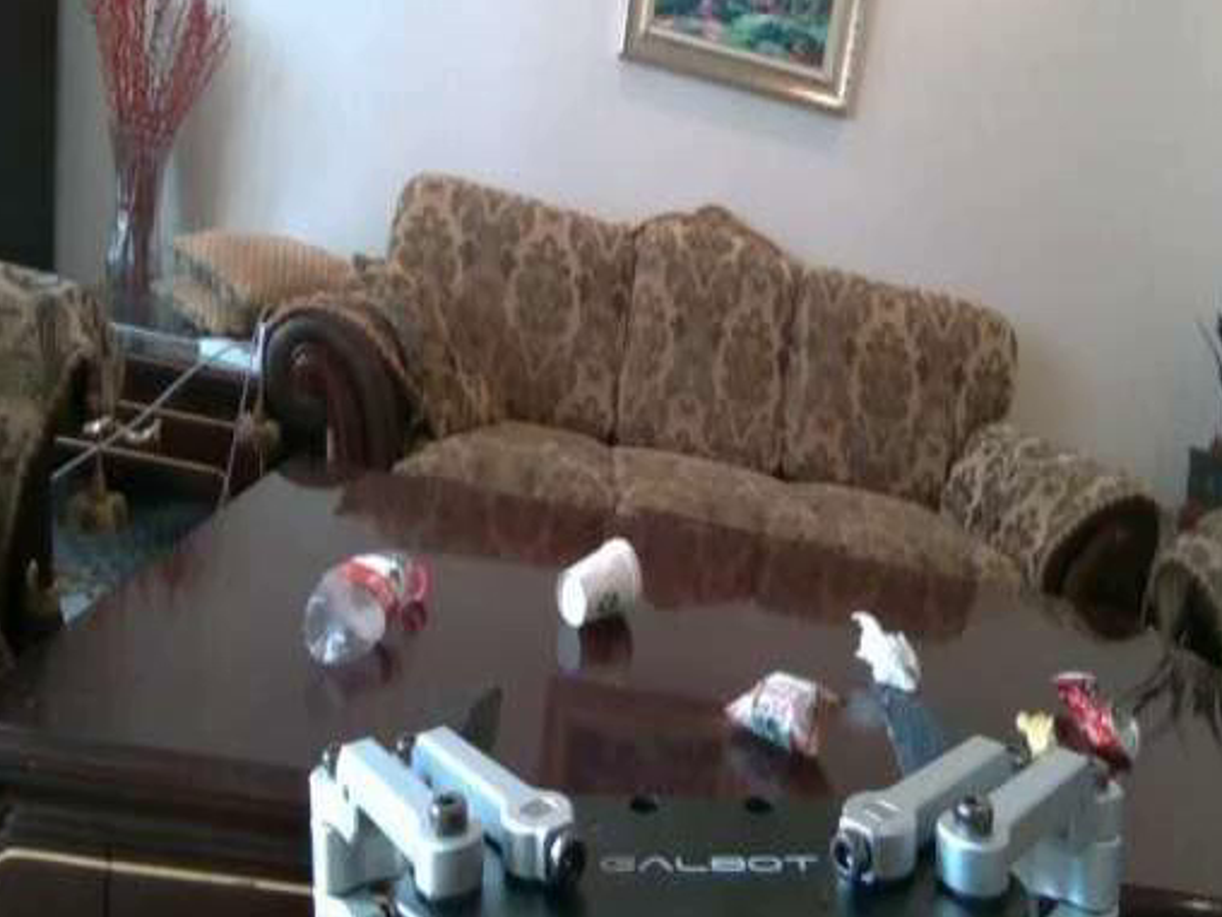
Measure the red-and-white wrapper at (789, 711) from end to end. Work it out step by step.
Physical span ≈ 8.1 cm
Edge pixels: (746, 693), (819, 724)
Apparent span = √((819 − 746)² + (724 − 693)²) = 79 px
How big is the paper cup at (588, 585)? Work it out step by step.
Physical span ≈ 10.9 cm
Edge pixels: (560, 596), (639, 568)
Apparent span = √((639 − 560)² + (596 − 568)²) = 84 px
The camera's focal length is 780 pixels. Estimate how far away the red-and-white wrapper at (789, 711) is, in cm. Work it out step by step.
Depth = focal length × physical span ÷ apparent span = 780 × 8.1 ÷ 79 = 80.0 cm
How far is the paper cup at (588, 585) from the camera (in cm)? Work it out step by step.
Depth = focal length × physical span ÷ apparent span = 780 × 10.9 ÷ 84 = 101.2 cm
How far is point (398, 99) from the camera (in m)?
2.63
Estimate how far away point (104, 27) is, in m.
2.32
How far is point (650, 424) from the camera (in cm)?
245.3
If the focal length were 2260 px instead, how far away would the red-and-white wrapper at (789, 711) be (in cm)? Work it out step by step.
Depth = focal length × physical span ÷ apparent span = 2260 × 8.1 ÷ 79 = 231.7 cm
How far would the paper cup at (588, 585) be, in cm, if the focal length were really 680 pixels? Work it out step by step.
Depth = focal length × physical span ÷ apparent span = 680 × 10.9 ÷ 84 = 88.2 cm
